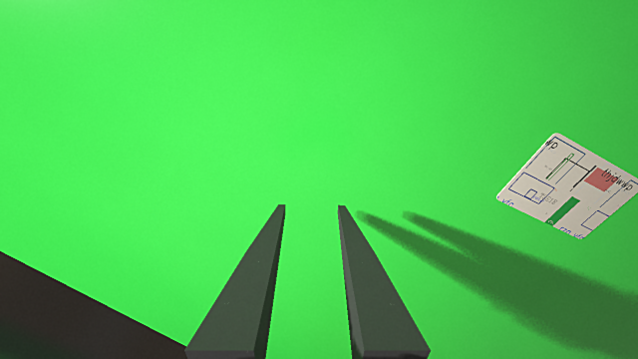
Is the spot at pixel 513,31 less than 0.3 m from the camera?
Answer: Yep
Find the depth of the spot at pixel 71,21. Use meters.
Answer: 0.136 m
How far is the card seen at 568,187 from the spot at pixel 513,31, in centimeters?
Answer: 11.7 cm
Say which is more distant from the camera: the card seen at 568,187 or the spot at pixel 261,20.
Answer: The card seen at 568,187
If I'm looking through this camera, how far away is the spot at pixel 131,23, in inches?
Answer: 5.4 in
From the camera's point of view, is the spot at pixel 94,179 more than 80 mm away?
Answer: Yep
